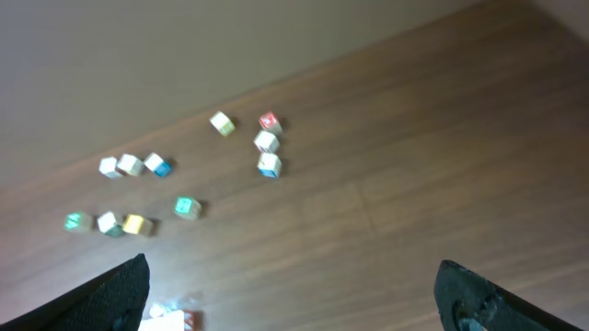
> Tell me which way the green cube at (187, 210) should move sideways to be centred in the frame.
Right
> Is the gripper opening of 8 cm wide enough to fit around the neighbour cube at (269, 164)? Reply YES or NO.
YES
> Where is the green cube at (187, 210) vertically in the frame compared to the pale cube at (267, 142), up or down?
Down
